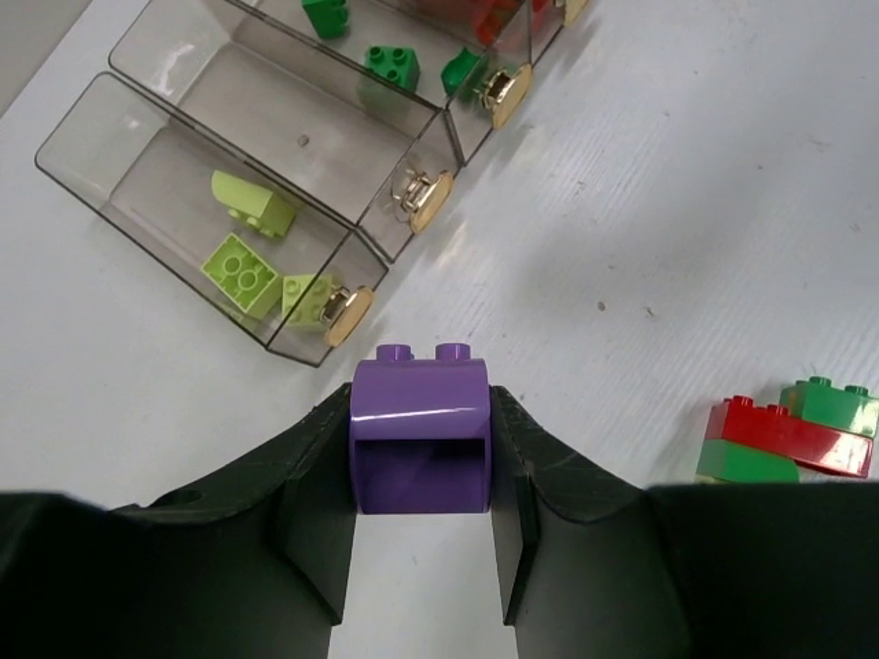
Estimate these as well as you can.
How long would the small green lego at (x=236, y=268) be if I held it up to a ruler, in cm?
roughly 5.3 centimetres
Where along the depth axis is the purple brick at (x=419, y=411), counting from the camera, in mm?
roughly 118 millimetres
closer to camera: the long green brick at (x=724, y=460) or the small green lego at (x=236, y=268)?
the long green brick
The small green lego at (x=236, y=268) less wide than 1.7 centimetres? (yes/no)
no
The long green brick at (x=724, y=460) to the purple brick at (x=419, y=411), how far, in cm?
roughly 19.3 centimetres
